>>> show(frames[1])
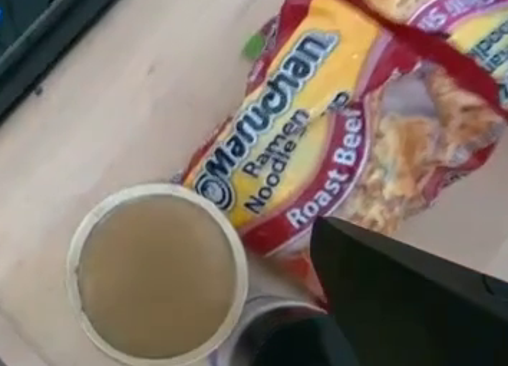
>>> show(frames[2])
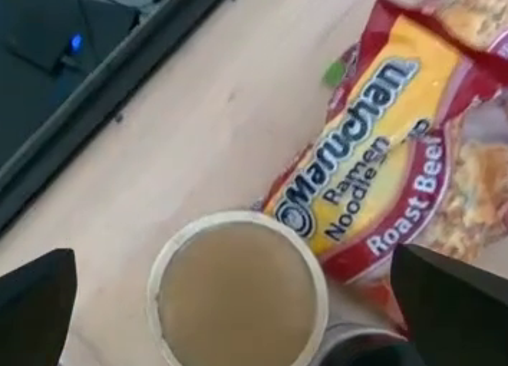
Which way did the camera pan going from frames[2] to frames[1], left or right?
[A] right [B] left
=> A
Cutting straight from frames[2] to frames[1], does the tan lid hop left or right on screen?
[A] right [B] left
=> B
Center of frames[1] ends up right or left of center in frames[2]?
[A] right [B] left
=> A
